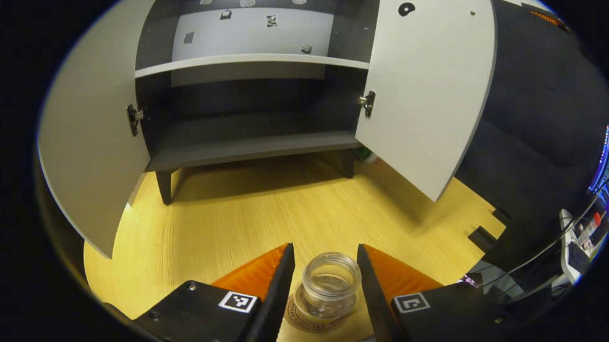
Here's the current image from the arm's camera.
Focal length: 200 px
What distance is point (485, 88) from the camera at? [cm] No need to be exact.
13 centimetres
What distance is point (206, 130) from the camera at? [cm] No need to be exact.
41 centimetres
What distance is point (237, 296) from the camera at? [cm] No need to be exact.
7 centimetres
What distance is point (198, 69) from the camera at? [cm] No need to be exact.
42 centimetres
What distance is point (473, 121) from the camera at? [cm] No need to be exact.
16 centimetres
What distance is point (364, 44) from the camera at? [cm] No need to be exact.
35 centimetres
